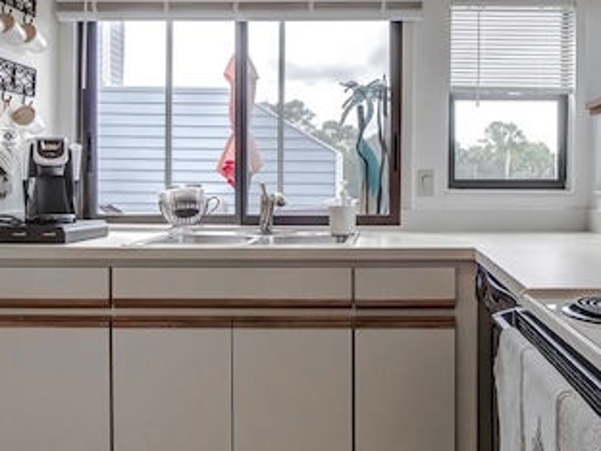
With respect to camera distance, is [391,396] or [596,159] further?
[596,159]

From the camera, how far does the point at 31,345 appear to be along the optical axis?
2197 mm

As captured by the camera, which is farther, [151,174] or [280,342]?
[151,174]

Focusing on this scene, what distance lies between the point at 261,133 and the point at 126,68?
707 mm

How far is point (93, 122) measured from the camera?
2.86 meters

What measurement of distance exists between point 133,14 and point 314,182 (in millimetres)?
1093

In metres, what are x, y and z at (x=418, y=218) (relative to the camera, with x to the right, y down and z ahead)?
(0.54, -0.03, 2.60)

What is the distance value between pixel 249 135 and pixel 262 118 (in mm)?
102

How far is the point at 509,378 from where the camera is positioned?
121 cm

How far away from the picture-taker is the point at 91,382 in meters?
2.17

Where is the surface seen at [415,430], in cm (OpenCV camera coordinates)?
(40, 70, 206)

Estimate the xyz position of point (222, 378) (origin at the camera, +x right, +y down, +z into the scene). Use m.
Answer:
(-0.25, 0.51, 2.11)

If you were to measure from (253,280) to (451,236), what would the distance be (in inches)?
34.4

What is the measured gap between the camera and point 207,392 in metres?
2.12

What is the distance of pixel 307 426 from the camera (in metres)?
2.09

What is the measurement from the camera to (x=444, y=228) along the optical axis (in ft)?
8.45

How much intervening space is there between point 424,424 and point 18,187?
1801 millimetres

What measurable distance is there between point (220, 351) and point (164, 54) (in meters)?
1.46

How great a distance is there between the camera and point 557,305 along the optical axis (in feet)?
3.56

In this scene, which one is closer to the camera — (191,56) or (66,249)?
(66,249)

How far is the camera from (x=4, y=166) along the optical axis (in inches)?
91.2
